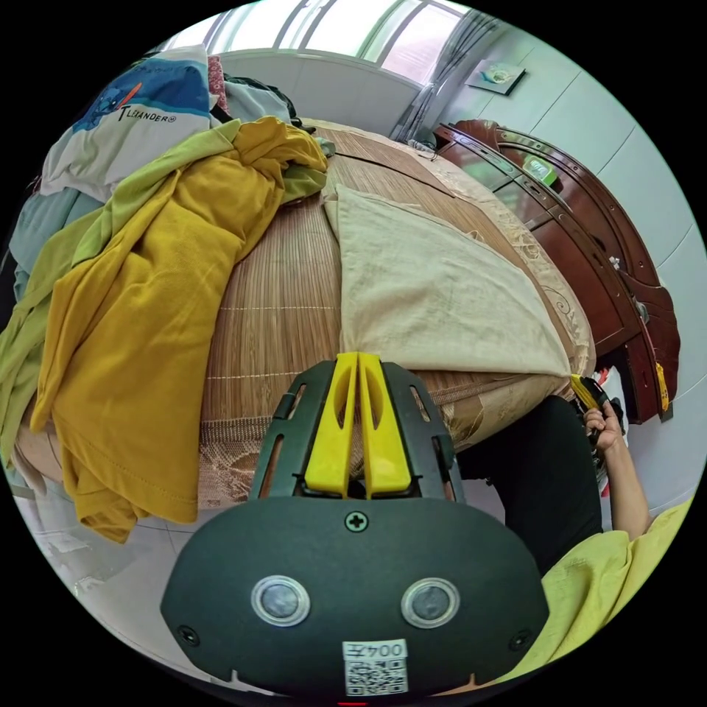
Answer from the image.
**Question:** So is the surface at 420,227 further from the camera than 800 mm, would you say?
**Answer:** no

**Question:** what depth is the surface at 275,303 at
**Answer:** 230 mm

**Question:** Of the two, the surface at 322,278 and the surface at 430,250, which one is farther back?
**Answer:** the surface at 430,250

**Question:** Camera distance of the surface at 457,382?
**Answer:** 267 mm

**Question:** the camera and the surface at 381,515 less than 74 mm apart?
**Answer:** yes

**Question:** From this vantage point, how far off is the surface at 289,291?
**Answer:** 244 mm

